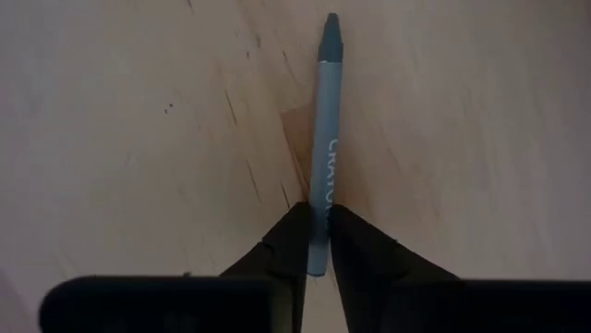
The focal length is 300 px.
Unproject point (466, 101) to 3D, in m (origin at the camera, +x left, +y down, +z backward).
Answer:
(-0.061, -0.025, -0.107)

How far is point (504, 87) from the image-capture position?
0.11 metres

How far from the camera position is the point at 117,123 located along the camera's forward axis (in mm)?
96

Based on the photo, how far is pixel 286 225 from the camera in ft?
0.28

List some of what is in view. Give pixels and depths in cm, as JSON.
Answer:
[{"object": "grey crayon", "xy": [325, 147], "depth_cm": 9.7}]

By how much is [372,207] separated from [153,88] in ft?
0.28

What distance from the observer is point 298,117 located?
0.335 ft

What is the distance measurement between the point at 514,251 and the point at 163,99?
0.487ft

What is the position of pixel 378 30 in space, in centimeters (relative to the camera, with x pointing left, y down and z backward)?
(-2.7, -4.6, -9.8)

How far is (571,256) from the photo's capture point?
0.419 ft

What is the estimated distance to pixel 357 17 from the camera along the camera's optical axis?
0.318 feet

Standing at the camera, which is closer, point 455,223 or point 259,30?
point 259,30

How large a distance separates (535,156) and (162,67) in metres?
0.14

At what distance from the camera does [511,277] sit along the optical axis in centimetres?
12.7

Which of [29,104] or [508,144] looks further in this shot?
[508,144]

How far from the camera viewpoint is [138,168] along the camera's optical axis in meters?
0.10

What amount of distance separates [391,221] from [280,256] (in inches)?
2.45
